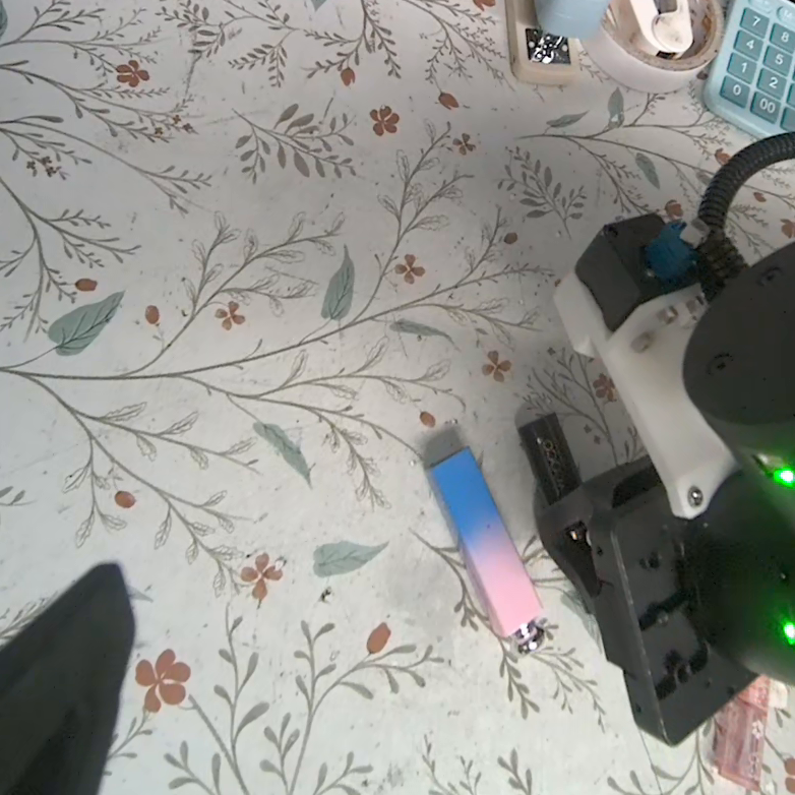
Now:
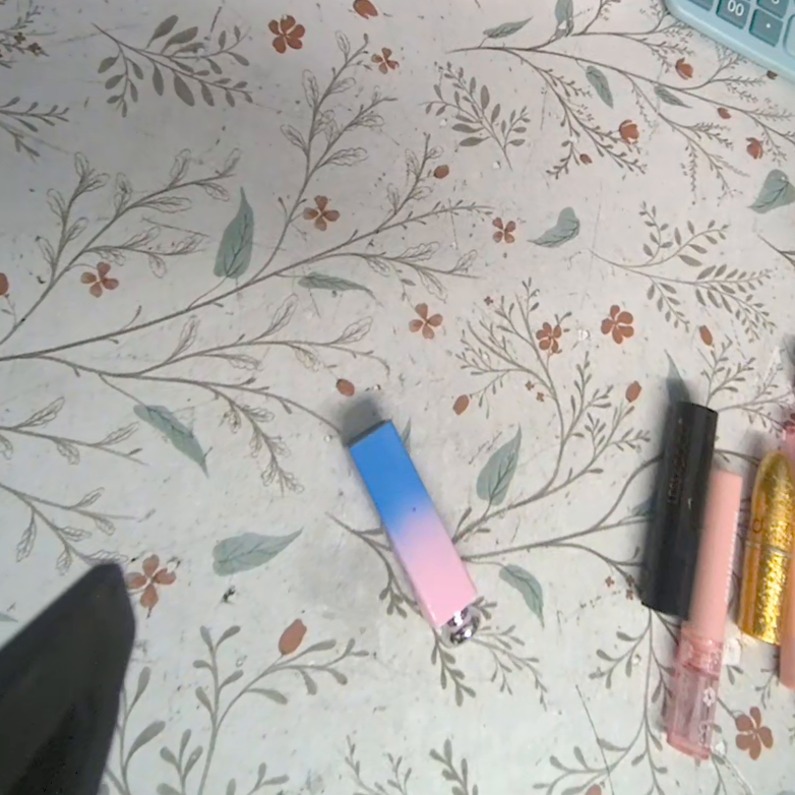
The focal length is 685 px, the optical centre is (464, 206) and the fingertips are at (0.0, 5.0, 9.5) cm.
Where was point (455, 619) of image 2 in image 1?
[522, 632]
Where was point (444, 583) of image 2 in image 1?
[515, 600]
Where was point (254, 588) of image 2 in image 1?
[347, 590]
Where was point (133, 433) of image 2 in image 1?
[252, 446]
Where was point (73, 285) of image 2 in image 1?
[209, 319]
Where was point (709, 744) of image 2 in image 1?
[758, 781]
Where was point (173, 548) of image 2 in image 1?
[280, 549]
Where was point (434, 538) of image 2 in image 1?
[505, 559]
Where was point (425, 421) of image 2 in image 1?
[495, 454]
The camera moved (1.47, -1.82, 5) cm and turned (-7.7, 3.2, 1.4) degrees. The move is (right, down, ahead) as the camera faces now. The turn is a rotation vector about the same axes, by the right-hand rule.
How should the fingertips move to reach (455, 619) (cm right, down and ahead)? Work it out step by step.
Match in image 1: (522, 632)
Lens distortion: small
Without the rotation = (522, 632) rotated by (7.7, -3.2, -1.4) degrees = (489, 511)
Shift in y = 511 - 619 = -108 px
Pixels from centre = 511 - 206 = 305 px
Depth = (focal length · move down - pixels from centre · move ahead) / shift = (685 · (-1.82) - 305 · 5) / (-108) = (-1246.7 - 1525) / (-108) = -2771.7 / (-108) = 25.7 cm
Right of the camera ≈ -0.3 cm
Down from the camera ≈ 14.6 cm
Offset = (right, down, depth) - fingertips = (-0.3, 14.6, 25.7) - (0.0, 5.0, 9.5) = (-0.3, 9.6, 16.2) cm
Between the fingers? no
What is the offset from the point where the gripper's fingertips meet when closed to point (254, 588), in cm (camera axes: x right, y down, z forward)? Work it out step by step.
Match in image 1: (347, 590)
Lens distortion: small
Without the rotation = (347, 590) rotated by (7.7, -3.2, -1.4) degrees = (324, 483)
Shift in y = 483 - 588 = -105 px
Pixels from centre = 483 - 206 = 277 px
Depth = (focal length · move down - pixels from centre · move ahead) / shift = (685 · (-1.82) - 277 · 5) / (-105) = (-1246.7 - 1385) / (-105) = -2631.7 / (-105) = 25.1 cm
Right of the camera ≈ -7.7 cm
Down from the camera ≈ 13.2 cm
Offset = (right, down, depth) - fingertips = (-7.7, 13.2, 25.1) - (0.0, 5.0, 9.5) = (-7.7, 8.2, 15.6) cm
Between the fingers? no
